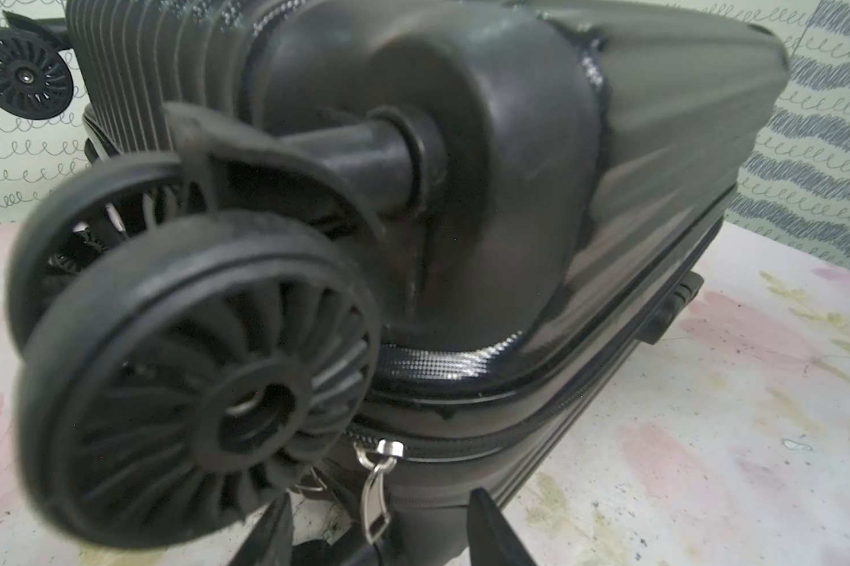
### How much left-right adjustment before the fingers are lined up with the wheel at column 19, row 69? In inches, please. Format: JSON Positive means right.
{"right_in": -9.2}

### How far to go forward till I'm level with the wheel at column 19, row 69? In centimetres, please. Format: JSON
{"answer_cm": 21.9}

